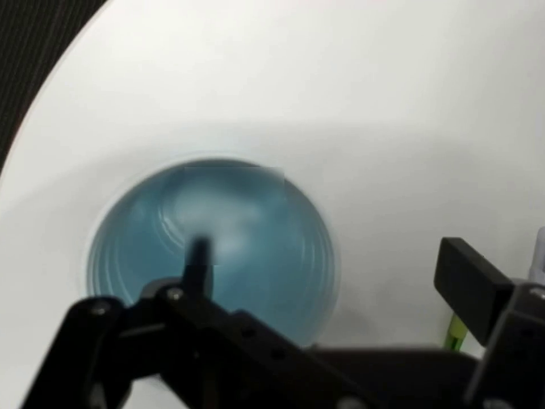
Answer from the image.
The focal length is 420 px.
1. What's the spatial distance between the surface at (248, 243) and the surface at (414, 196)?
11.6 cm
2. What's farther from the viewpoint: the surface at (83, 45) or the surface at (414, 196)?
the surface at (414, 196)
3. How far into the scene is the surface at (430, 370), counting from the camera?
9.1 cm
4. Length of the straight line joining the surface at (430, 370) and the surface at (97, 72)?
22.8 cm
